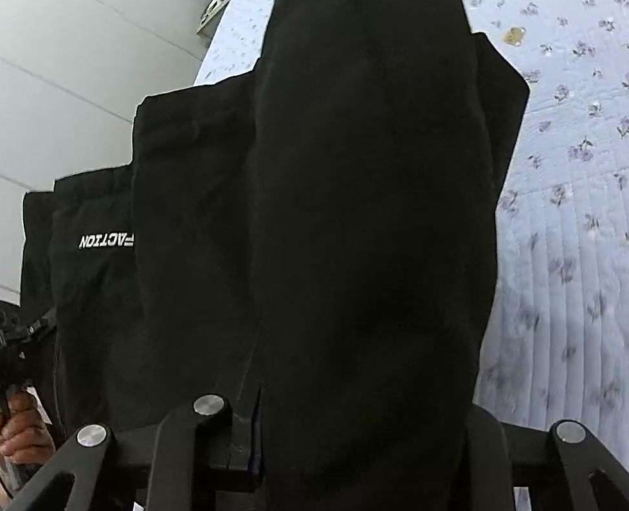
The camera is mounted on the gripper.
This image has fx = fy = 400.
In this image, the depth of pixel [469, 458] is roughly 0.06 m.
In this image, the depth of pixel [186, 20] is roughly 1.63 m.
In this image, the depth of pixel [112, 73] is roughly 1.38 m.
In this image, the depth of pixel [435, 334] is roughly 0.06 m.
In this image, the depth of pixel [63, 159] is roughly 1.24 m.
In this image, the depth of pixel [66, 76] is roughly 1.24 m.
